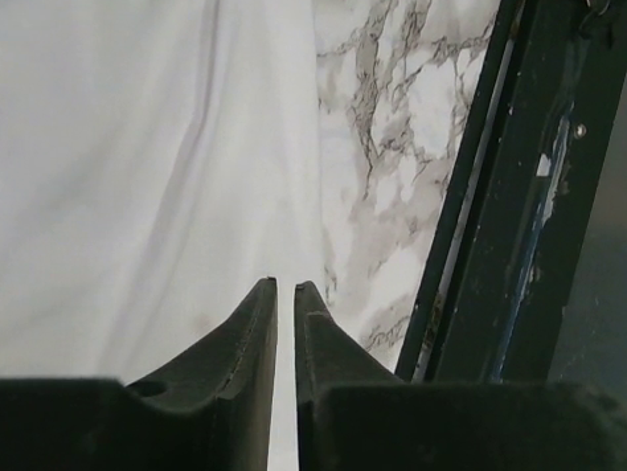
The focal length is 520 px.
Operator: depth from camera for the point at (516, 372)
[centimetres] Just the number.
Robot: 38.1
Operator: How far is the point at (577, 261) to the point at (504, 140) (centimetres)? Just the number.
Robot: 13.0
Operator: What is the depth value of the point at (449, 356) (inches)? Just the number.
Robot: 13.6
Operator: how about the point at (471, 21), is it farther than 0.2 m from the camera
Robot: yes
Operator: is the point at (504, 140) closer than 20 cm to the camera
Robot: no
